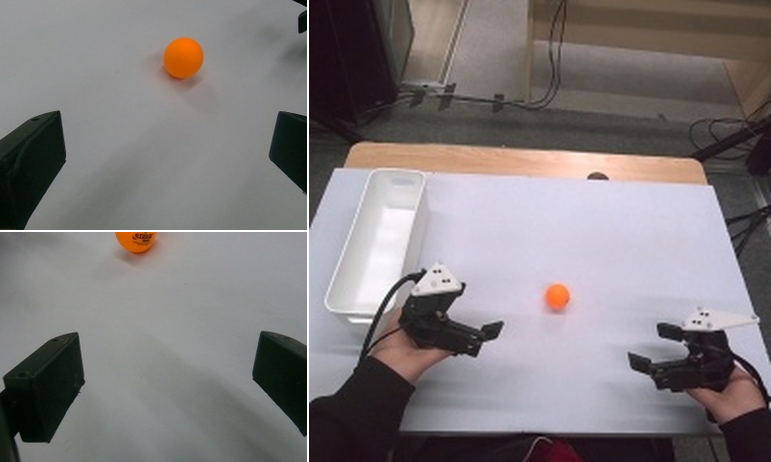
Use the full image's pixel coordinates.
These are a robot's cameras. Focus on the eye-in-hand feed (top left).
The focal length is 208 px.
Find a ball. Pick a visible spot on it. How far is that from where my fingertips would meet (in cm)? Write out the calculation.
Where the fingertips would meet: at (164, 127), depth ≈ 11.2 cm
Ball: at (183, 57), depth ≈ 19.7 cm
Forward = object depth - fingertip depth = 19.7 - 11.2 = 8.5 cm
Right of the fingertips ≈ 2.7 cm
Down from the fingertips ≈ -6.1 cm
Straight-line distance = √(forward² + right² + down²) = √(8.5² + 2.7² + (-6.1)²) = 10.8 cm
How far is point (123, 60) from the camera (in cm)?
22.3
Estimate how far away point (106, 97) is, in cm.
19.1
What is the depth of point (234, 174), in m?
0.171
